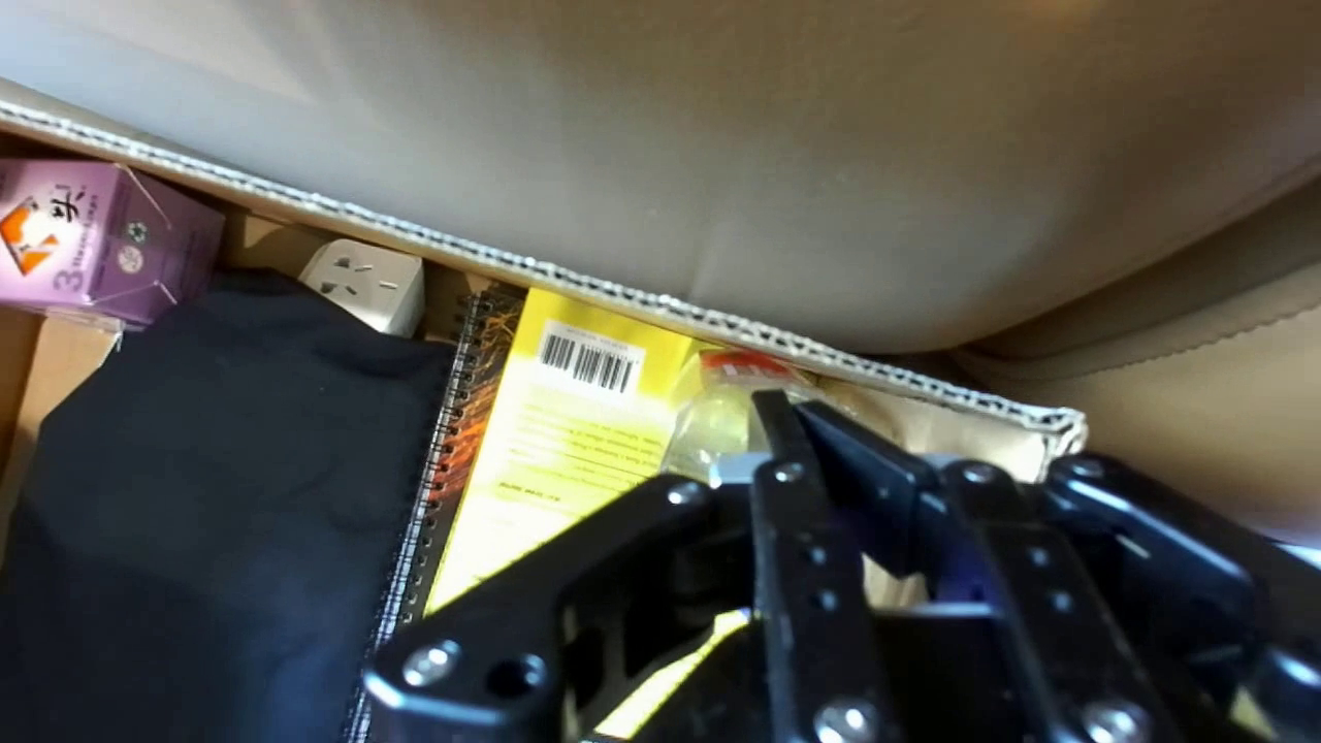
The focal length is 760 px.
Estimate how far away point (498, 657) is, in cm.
8.7
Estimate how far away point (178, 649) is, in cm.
34.9
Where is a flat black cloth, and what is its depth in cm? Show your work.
Location: (238, 465)
Opposite edges: (27, 474), (388, 582)
Apparent size = sqrt((388 - 27)^2 + (582 - 474)^2) = 377 px
Actual size: about 17.4 cm
Depth = focal length * actual size / apparent size = 760 * 17.4 / 377 = 35.1 cm
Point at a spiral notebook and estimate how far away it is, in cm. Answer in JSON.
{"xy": [428, 476], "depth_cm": 33.5}
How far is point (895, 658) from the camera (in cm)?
8.9
